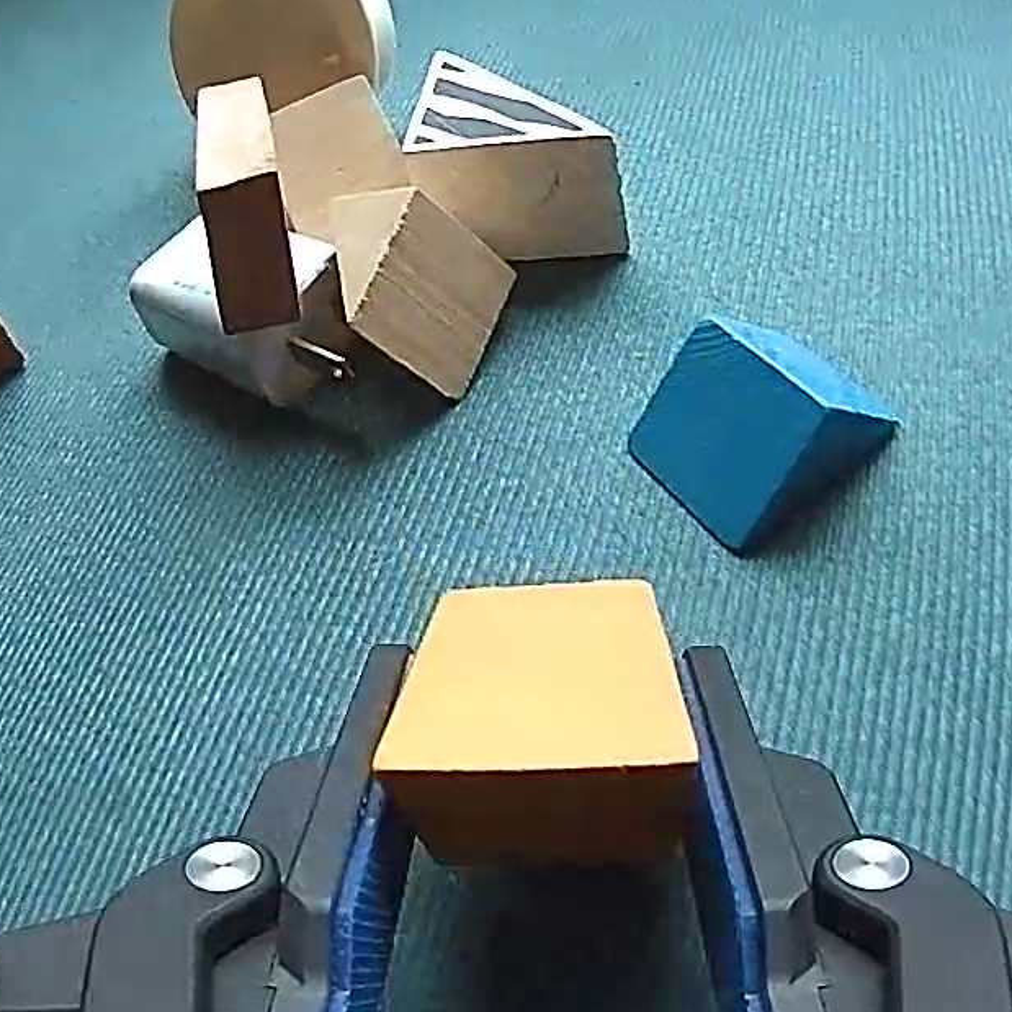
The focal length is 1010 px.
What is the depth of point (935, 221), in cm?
19.9
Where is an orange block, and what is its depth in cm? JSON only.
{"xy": [537, 734], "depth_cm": 9.4}
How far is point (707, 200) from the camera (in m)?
0.21
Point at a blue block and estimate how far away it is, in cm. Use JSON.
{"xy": [756, 424], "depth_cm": 15.4}
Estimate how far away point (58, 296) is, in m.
0.23
